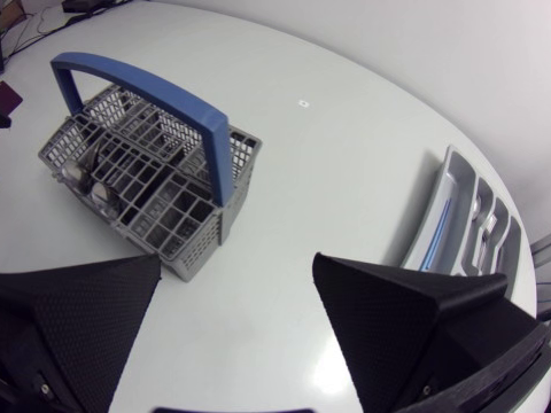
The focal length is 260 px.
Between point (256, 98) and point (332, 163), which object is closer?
point (332, 163)

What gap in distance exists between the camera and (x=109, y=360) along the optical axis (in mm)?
59

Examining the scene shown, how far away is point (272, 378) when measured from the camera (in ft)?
0.862

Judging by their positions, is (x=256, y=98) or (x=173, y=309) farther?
(x=256, y=98)

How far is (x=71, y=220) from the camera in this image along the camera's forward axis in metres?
0.289

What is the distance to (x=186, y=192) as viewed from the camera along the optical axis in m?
0.217

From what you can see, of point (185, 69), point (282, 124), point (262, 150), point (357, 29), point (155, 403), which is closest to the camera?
point (155, 403)

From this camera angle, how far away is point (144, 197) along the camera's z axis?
0.702 ft

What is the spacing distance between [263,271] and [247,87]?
1.125ft

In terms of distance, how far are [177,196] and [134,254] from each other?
140mm

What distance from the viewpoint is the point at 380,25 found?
19.09 inches

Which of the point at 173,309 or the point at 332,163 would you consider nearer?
the point at 173,309

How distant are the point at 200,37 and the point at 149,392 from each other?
720 mm

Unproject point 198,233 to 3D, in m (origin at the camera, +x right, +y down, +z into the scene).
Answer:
(-0.061, 0.022, 0.201)

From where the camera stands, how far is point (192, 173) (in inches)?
8.81

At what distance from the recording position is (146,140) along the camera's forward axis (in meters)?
0.232

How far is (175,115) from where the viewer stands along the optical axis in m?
0.143

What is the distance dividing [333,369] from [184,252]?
0.239 meters

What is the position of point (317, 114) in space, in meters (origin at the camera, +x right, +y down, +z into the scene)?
(0.081, -0.170, 0.462)

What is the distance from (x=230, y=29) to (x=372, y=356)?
0.732 metres

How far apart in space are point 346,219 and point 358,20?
49.9cm

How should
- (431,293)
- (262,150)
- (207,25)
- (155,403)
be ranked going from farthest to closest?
(207,25) > (262,150) > (155,403) > (431,293)

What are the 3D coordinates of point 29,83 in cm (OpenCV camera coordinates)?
(-62.6, -31.9, 38.7)
